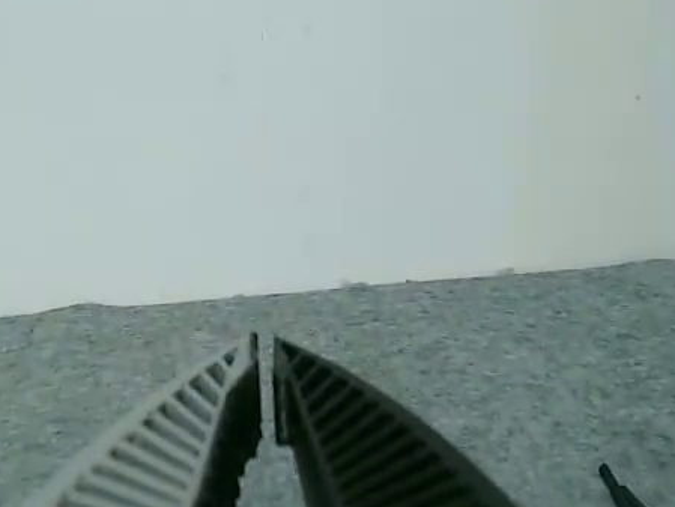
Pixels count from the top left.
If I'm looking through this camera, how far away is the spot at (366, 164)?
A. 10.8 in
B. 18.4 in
B.
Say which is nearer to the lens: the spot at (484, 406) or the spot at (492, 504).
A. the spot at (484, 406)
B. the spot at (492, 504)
B.
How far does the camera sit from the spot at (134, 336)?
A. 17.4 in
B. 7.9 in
A.
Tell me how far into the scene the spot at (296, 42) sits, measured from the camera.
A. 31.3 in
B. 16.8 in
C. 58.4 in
B.
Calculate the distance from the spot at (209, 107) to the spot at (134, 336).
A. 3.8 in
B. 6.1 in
B.
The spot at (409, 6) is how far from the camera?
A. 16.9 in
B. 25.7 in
A.
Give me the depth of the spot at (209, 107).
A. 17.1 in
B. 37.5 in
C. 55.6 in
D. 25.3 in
A.
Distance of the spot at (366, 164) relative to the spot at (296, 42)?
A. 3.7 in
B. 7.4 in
A.
